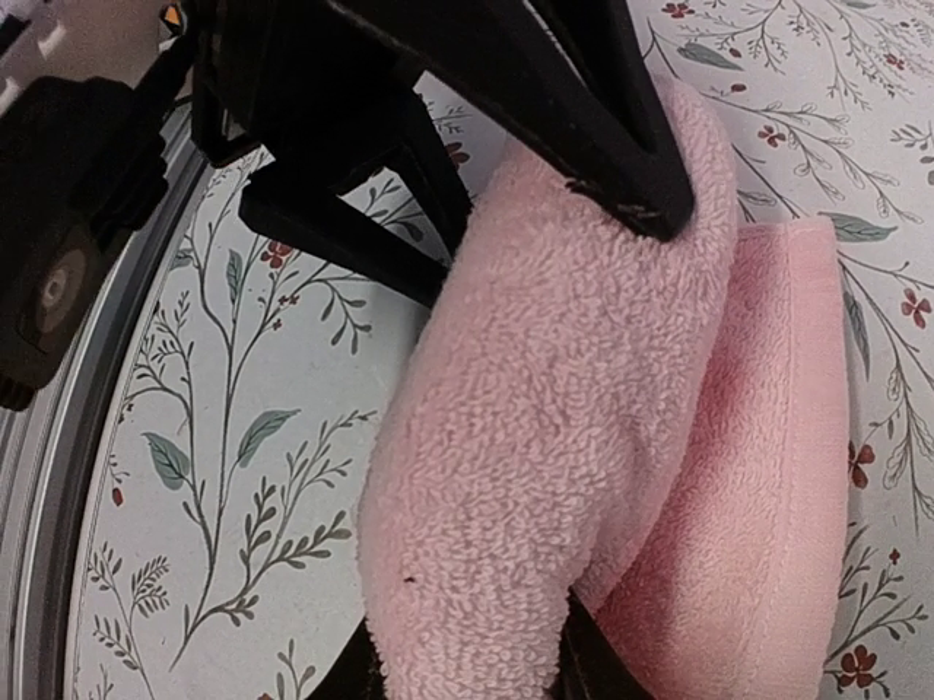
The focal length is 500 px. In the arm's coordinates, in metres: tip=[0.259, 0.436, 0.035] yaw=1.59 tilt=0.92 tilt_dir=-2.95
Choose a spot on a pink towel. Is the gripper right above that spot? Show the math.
Pink towel: pixel (721, 611)
Going straight down, the gripper lands at: (476, 601)
Gap right in the image ≈ 0.055 m
Gap up in the image ≈ -0.009 m
Image right, in the arm's axes = (cos(yaw), sin(yaw)) = (cos(1.59), sin(1.59)) = (-0.019, 1.000)
Image up, in the arm's axes = (-sin(yaw), cos(yaw)) = (-1.000, -0.019)
Move = gap right * image right + gap up * image up = 0.055 * (-0.019, 1.000) + (-0.009) * (-1.000, -0.019) = (0.008, 0.055) m
New position = tip + move = (0.259, 0.436) + (0.008, 0.055) = (0.267, 0.491) m
Length of the move = sqrt(0.008^2 + 0.055^2) = 0.056 m
Lined up (within 0.02 m)? 0.056 >= 0.02, so no
